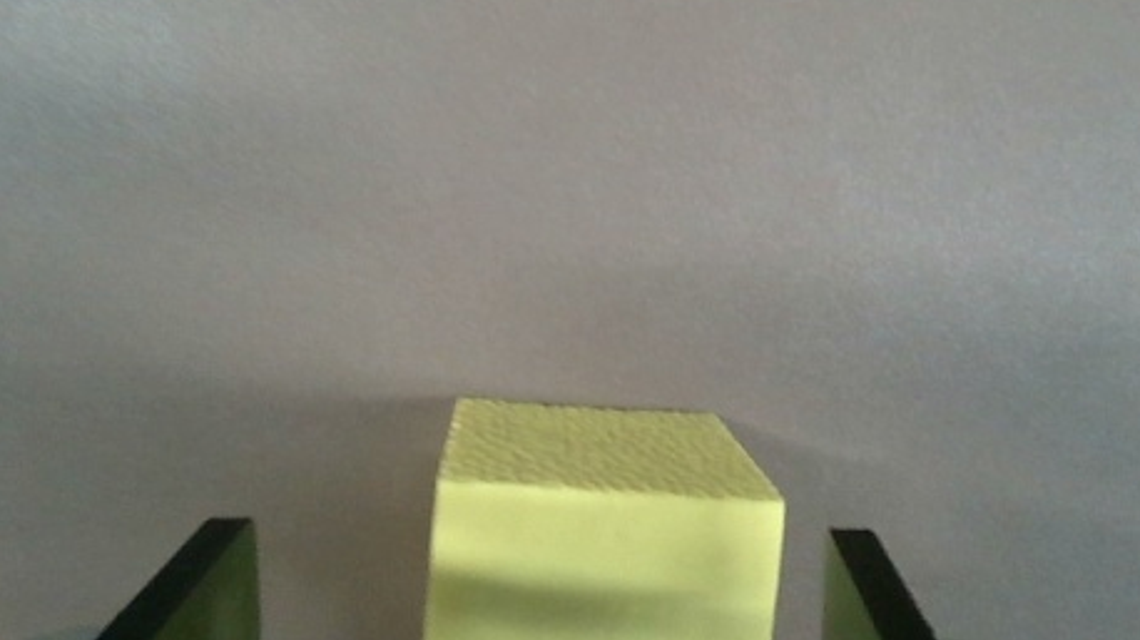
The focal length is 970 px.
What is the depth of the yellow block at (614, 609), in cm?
16.5
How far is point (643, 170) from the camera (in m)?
0.221
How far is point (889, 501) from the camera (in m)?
0.229
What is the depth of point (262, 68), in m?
0.213
